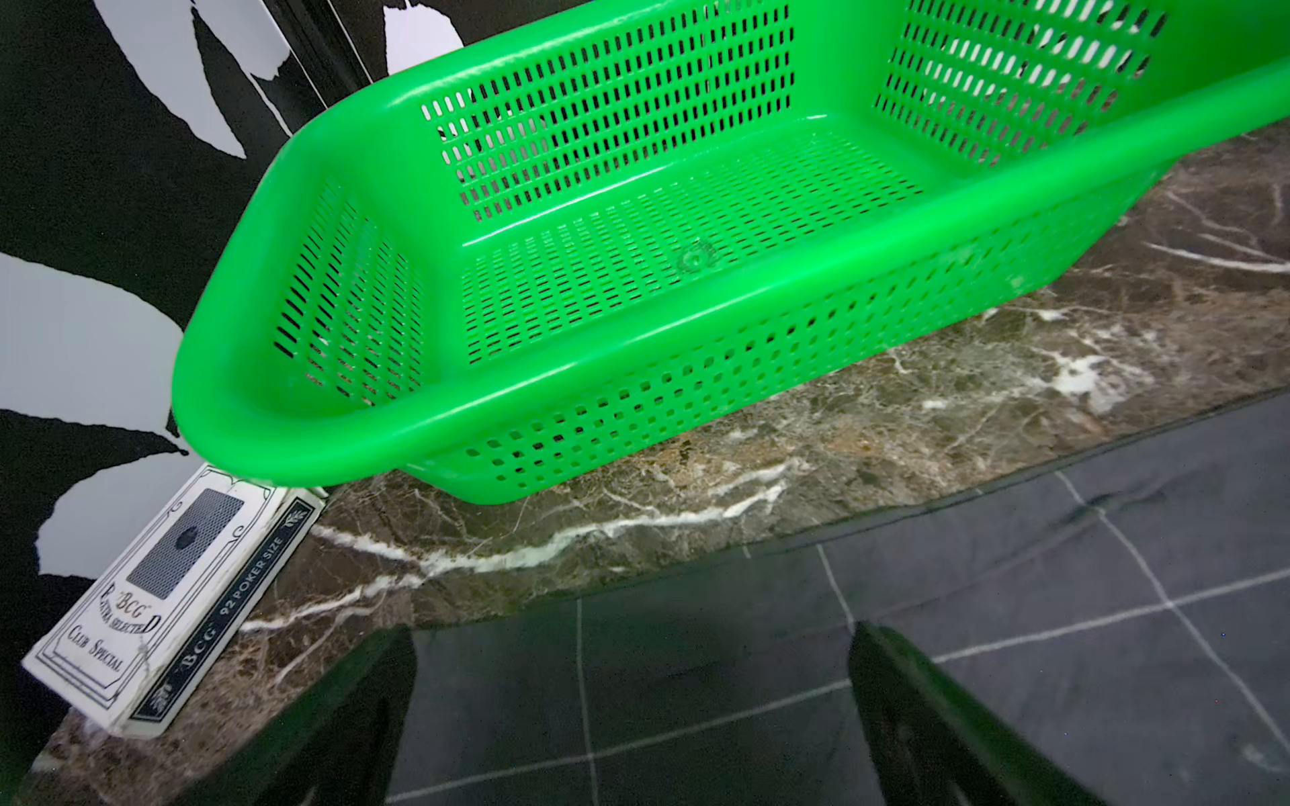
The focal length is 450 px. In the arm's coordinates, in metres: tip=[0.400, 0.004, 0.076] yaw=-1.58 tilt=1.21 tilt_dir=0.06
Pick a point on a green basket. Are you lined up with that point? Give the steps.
Green basket: at (629, 216)
Going straight down, the gripper lands at: (671, 705)
Error right in the picture ~ -0.011 m
Error up in the picture ~ 0.258 m
Picture right, in the arm's axes = (cos(yaw), sin(yaw)) = (cos(-1.58), sin(-1.58)) = (-0.009, -1.000)
Picture up, in the arm's axes = (-sin(yaw), cos(yaw)) = (1.000, -0.009)
Move = error right * picture right + error up * picture up = -0.011 * (-0.009, -1.000) + 0.258 * (1.000, -0.009) = (0.258, 0.009) m
Target = tip + move = (0.400, 0.004) + (0.258, 0.009) = (0.658, 0.013) m
Length of the move = sqrt(0.258**2 + 0.009**2) = 0.258 m
Lined up (within 0.02 m)? 0.258 >= 0.02, so no
